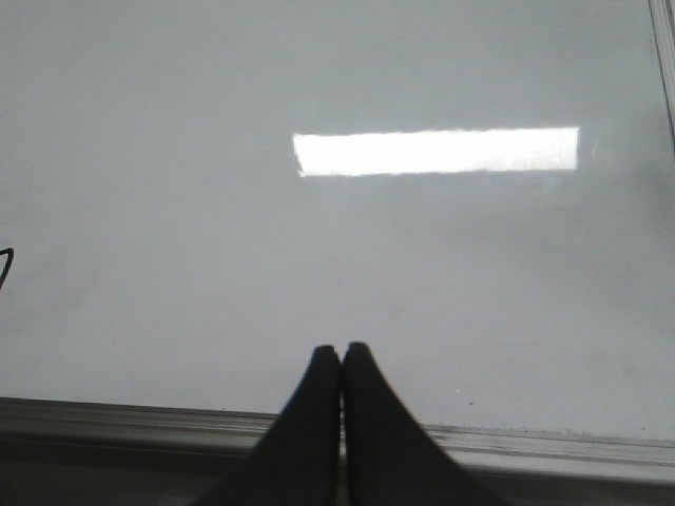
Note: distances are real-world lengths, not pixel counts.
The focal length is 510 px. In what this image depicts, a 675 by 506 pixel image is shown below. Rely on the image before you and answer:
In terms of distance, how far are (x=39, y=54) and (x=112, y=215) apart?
0.136m

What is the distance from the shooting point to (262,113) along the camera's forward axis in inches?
12.64

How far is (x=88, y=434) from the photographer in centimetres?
26.9

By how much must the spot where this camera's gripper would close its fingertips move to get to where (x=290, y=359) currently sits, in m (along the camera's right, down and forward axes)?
(-0.028, 0.031, 0.157)

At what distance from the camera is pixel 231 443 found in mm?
262

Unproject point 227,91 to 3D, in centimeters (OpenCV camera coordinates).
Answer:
(-7.3, -9.6, 32.8)

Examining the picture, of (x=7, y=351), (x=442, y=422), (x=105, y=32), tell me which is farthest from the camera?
(x=105, y=32)

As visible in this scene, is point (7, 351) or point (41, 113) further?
point (41, 113)

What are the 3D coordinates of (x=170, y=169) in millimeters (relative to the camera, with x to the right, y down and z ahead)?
(-105, -44, 316)

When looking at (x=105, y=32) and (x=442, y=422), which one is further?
(x=105, y=32)

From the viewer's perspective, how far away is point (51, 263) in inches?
12.05

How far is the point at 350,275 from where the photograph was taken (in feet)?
0.934

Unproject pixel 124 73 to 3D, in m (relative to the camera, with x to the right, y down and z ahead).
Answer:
(-0.142, -0.110, 0.340)

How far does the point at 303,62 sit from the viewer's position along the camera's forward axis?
32.8 centimetres

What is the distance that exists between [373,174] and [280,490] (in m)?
0.249

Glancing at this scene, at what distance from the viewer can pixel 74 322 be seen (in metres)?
0.294

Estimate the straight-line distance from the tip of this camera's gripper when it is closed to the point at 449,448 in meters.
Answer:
0.158

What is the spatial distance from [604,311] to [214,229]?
0.707ft

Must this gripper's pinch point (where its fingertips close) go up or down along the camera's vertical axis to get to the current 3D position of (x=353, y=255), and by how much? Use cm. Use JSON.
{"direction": "up", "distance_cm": 2.4}

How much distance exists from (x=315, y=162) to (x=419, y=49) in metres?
0.098

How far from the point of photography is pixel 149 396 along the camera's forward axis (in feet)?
0.906

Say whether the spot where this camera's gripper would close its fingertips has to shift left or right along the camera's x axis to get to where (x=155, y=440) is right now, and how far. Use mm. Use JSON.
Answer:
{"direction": "left", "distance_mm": 95}

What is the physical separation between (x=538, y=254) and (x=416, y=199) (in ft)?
0.236

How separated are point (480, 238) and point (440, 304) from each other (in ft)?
0.140

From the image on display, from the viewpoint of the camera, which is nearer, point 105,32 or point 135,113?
point 135,113

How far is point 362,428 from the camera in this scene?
79mm

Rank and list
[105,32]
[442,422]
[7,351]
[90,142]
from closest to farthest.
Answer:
[442,422] → [7,351] → [90,142] → [105,32]
